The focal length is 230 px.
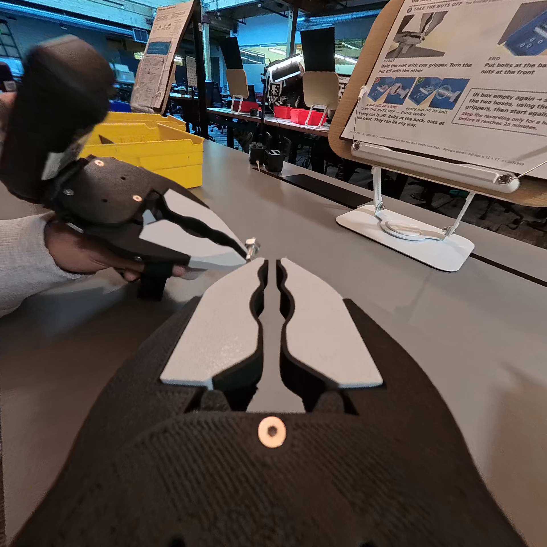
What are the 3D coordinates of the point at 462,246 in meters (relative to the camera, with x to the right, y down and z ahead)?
(0.350, -0.051, 0.425)

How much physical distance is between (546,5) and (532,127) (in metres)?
0.130

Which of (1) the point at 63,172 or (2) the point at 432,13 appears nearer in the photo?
(1) the point at 63,172

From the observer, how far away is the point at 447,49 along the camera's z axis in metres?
0.298

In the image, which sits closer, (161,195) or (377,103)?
(161,195)

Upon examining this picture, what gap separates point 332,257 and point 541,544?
299 millimetres

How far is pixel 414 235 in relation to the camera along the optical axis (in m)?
0.427

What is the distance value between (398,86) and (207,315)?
430 millimetres

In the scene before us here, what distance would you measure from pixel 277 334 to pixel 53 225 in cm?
21.8

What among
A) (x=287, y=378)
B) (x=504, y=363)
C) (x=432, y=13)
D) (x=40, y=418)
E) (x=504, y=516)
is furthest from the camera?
(x=432, y=13)

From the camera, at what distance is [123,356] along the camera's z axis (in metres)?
0.203

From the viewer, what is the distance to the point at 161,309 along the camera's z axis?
0.813 ft

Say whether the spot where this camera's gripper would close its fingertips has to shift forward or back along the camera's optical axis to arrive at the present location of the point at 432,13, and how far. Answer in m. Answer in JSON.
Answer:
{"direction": "forward", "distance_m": 0.165}

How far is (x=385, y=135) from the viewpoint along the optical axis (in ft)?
1.121

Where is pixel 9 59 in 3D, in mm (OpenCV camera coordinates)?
(-4957, -4020, 4315)

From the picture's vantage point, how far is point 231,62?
228.6cm

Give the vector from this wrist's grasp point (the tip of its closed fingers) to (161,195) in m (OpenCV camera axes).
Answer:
(-0.101, -0.063, 0.061)

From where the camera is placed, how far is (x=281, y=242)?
38.6 centimetres

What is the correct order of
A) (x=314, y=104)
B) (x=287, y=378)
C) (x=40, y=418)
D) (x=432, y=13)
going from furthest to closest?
1. (x=314, y=104)
2. (x=432, y=13)
3. (x=40, y=418)
4. (x=287, y=378)

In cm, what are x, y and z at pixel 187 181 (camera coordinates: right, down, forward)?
(-19.7, -20.9, 52.3)

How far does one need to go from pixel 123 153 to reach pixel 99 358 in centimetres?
36.5

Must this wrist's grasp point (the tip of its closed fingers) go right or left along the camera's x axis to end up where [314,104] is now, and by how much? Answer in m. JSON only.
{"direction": "right", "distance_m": 0.341}

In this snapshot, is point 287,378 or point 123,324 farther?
point 123,324

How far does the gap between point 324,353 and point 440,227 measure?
0.553 m

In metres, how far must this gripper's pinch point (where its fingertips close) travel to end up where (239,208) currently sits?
0.364

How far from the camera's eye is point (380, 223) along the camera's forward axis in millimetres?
464

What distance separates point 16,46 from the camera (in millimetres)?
4443
